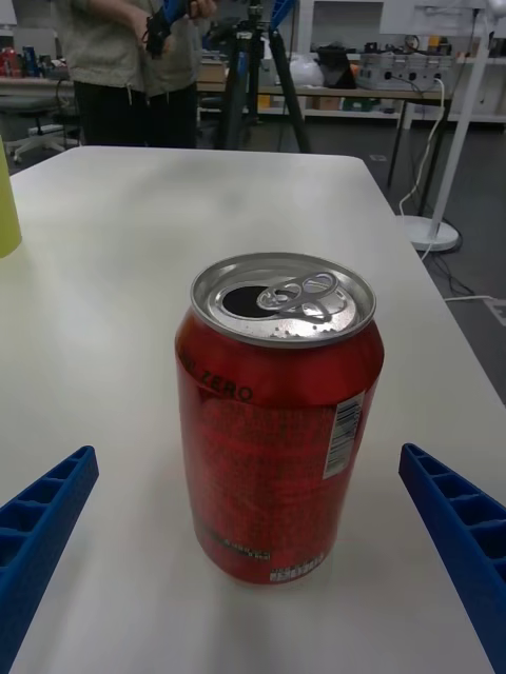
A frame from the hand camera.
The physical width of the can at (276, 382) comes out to 6.2 cm.
